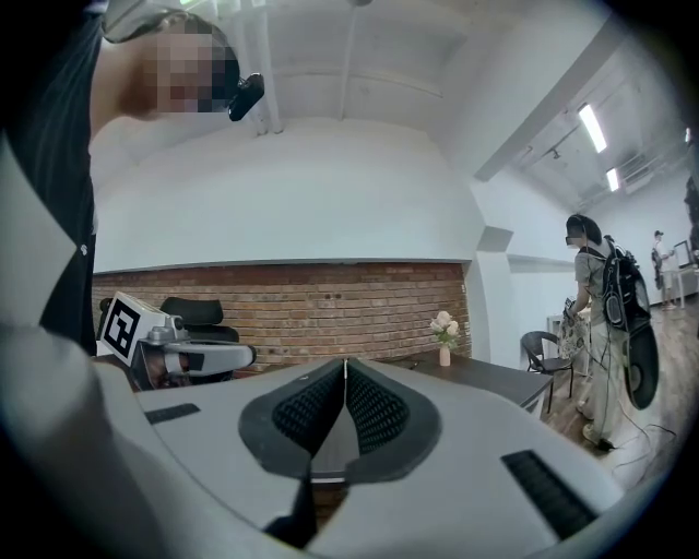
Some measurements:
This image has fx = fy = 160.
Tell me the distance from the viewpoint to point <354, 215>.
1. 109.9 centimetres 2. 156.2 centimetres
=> 1.
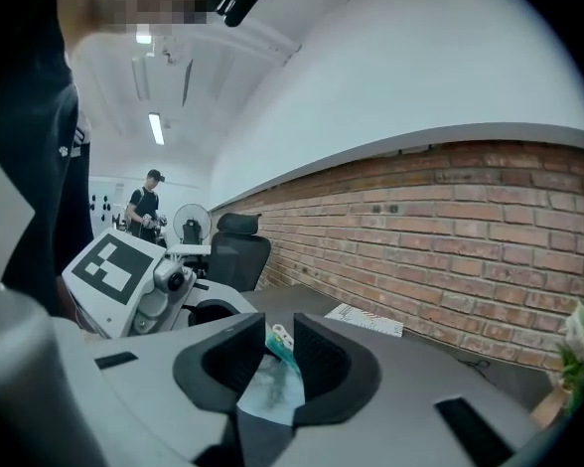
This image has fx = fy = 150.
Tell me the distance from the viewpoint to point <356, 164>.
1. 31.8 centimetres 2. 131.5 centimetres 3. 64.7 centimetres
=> 3.
